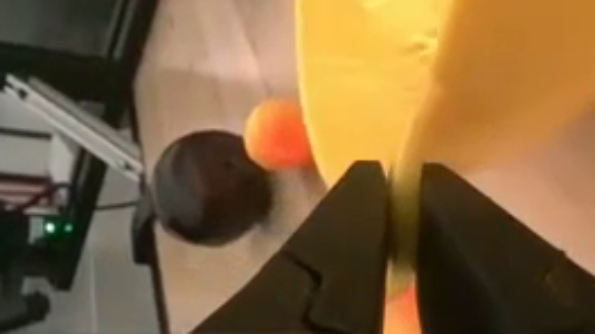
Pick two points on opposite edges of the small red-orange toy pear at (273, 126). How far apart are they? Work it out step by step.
True size ~ 3.1 cm
Edges: (269, 99), (281, 168)
Apparent size = sqrt((281 - 269)**2 + (168 - 99)**2) = 70 px
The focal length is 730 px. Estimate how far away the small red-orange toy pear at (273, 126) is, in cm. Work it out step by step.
Depth = focal length * true size / apparent size = 730 * 3.1 / 70 = 32.3 cm
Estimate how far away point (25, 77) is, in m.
0.638
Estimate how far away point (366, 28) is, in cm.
18.2
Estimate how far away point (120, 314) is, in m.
0.601
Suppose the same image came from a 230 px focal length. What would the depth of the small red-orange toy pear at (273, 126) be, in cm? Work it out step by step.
Depth = focal length * true size / apparent size = 230 * 3.1 / 70 = 10.2 cm
